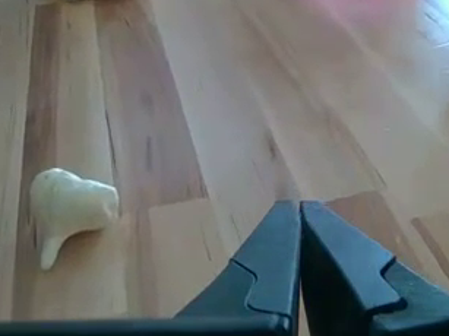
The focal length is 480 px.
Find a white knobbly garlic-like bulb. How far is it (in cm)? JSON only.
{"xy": [73, 203], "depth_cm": 19.5}
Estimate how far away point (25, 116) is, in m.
0.270
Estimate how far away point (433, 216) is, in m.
0.226
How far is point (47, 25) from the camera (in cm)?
34.7
